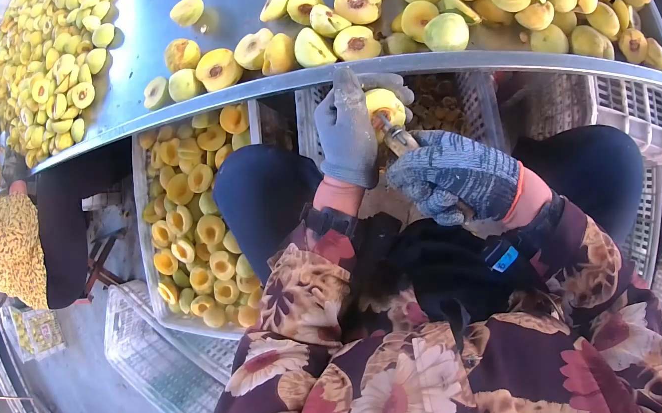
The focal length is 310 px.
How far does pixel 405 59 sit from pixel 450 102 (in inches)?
15.02

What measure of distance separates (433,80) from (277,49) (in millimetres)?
471

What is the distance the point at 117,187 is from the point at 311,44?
996 mm

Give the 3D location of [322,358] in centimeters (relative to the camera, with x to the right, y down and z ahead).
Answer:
(-0.7, 15.5, 28.6)

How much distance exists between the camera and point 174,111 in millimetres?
407

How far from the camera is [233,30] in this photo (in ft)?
1.410

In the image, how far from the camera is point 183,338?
68.2cm

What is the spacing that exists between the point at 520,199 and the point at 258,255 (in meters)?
0.298

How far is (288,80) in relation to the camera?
359 millimetres

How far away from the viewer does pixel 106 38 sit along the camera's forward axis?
49.1 cm

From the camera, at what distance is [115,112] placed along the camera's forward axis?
19.82 inches

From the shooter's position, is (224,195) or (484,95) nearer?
(224,195)

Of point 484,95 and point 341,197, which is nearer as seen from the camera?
point 341,197

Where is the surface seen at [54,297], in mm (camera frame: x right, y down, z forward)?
(-859, 284, 632)

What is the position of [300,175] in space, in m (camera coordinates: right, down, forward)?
(-0.037, -0.038, 0.366)

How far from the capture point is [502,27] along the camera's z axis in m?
0.340

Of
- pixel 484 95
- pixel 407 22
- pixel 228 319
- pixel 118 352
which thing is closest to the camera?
pixel 407 22

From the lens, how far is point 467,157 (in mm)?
241

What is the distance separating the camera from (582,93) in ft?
1.219

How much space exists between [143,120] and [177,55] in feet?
0.394

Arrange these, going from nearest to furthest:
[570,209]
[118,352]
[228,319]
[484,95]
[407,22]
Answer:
[570,209]
[407,22]
[484,95]
[228,319]
[118,352]

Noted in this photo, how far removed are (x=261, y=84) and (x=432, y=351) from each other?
1.163 ft
